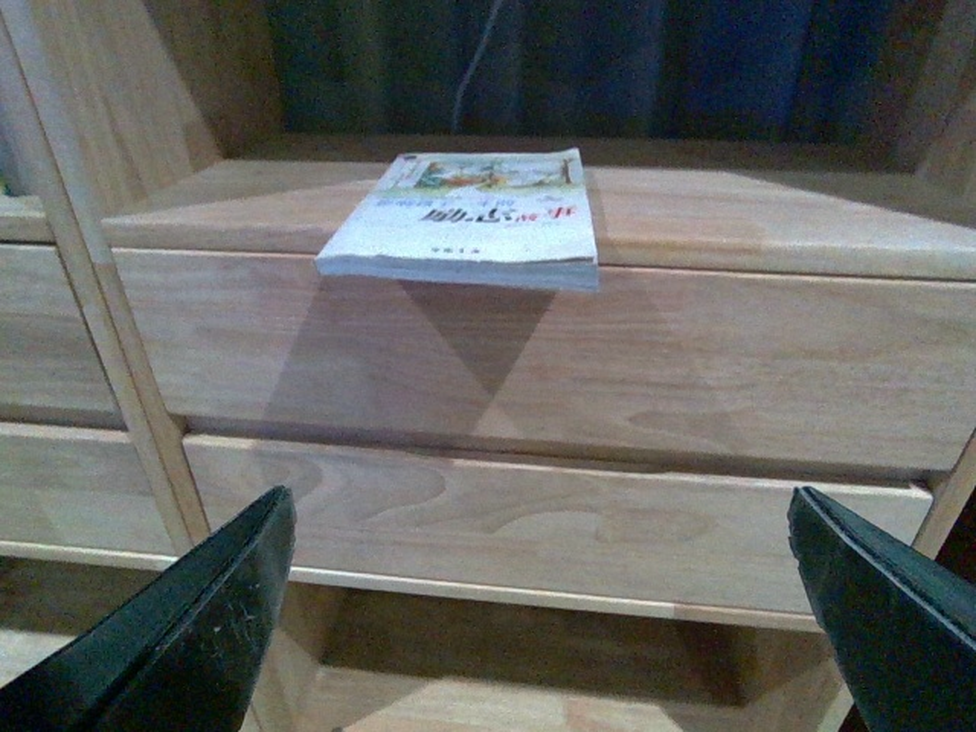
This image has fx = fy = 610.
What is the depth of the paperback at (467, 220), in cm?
34.1
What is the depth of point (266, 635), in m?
0.090
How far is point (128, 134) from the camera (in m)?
0.394
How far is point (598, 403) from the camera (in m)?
0.398
